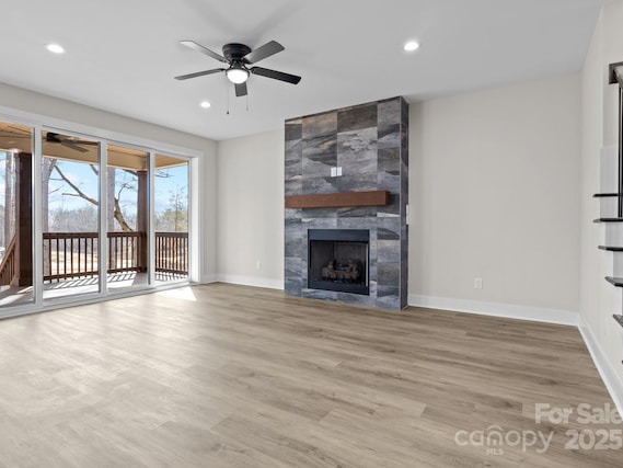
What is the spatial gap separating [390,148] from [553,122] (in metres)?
1.73

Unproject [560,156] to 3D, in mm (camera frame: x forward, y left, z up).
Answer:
(3792, -2668, 837)

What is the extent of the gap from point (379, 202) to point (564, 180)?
1953 mm

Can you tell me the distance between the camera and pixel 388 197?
14.5 ft

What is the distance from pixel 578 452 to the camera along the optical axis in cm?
162

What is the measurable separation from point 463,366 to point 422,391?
60 centimetres

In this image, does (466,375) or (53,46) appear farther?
(53,46)

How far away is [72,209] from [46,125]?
3.68 ft

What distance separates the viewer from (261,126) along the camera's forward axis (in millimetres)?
5607

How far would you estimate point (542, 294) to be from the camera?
389cm

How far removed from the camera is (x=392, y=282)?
14.4 feet

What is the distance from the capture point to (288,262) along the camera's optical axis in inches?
209

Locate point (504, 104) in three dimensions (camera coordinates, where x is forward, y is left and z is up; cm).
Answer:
(407, -224, 150)

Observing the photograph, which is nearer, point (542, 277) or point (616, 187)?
point (616, 187)

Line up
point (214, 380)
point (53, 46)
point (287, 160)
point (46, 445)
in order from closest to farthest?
point (46, 445), point (214, 380), point (53, 46), point (287, 160)

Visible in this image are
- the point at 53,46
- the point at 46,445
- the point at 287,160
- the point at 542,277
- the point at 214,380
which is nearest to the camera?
the point at 46,445

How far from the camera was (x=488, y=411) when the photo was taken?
1958 mm

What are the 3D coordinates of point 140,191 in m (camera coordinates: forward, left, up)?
(5.43, 2.77, 0.69)

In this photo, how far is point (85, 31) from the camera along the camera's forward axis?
9.15ft

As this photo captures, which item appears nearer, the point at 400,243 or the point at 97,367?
the point at 97,367

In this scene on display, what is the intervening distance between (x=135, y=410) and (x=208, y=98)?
3.66m

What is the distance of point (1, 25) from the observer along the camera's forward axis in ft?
8.78

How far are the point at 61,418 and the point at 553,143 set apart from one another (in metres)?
4.88
